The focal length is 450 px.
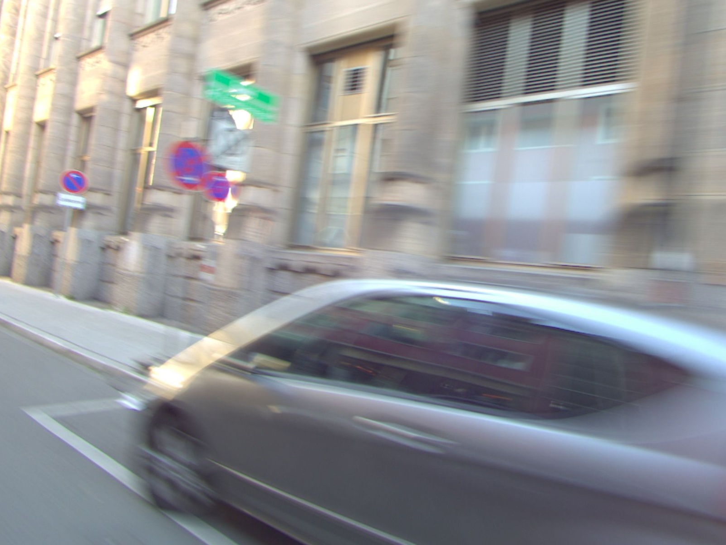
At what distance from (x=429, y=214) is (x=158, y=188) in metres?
6.99

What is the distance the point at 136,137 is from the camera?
1301 cm

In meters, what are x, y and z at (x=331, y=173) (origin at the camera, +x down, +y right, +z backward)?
(-1.75, -0.57, -8.37)

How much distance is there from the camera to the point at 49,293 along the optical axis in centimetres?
1300

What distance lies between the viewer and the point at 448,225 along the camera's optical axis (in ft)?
21.5

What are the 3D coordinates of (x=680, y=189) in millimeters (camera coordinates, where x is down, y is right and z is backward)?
(-794, 3161, -4261)

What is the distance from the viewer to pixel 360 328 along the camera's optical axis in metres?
2.90

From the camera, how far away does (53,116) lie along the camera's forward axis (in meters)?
14.8

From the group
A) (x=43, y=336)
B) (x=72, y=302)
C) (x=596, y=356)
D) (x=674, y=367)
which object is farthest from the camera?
(x=72, y=302)

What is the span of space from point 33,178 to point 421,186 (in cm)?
1668

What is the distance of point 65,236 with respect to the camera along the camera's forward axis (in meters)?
14.0

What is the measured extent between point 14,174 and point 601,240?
19.3 meters

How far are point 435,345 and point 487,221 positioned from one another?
129 inches

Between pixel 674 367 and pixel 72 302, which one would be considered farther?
pixel 72 302

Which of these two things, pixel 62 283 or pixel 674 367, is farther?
pixel 62 283

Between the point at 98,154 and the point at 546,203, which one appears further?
the point at 98,154

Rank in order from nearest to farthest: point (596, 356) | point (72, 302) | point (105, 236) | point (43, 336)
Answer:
point (596, 356) → point (43, 336) → point (72, 302) → point (105, 236)

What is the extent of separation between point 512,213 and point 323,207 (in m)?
3.51

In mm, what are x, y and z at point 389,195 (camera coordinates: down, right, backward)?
(-1052, 396, -6377)

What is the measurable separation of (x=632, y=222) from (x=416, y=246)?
2.64 metres

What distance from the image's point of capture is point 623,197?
4.99 m

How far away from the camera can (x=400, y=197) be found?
626 cm

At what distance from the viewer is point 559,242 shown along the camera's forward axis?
18.5 feet
